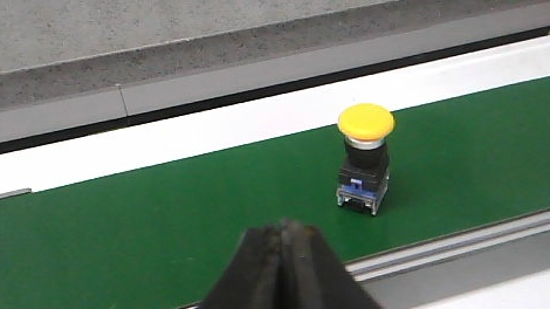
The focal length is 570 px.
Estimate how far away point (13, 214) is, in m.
0.445
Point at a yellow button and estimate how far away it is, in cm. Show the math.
Position in the image: (365, 121)
Edge pixels: (338, 121), (393, 121)
Size in the image = 393 - 338 = 55 px
Real size ≈ 3.6 cm
Depth = focal length · real size / size in the image = 570 · 3.6 / 55 = 37.3 cm
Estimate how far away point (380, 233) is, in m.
0.403
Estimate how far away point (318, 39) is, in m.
0.646
